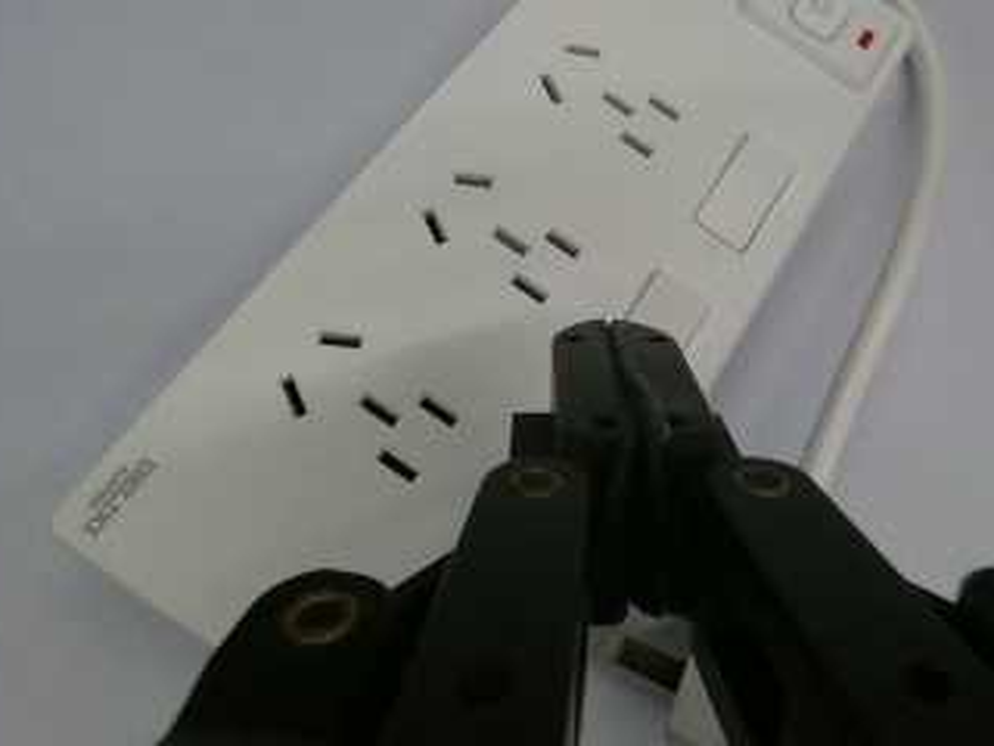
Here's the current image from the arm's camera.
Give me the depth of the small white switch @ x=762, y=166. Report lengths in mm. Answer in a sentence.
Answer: The distance between the lens and the small white switch @ x=762, y=166 is 156 mm.
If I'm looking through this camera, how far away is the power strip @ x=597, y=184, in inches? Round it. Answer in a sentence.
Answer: The power strip @ x=597, y=184 lies at roughly 6 in from the camera.
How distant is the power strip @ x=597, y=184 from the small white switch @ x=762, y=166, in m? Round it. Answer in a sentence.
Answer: In the real scene, the small white switch @ x=762, y=166 and the power strip @ x=597, y=184 are separated by 0.04 m, point to point.
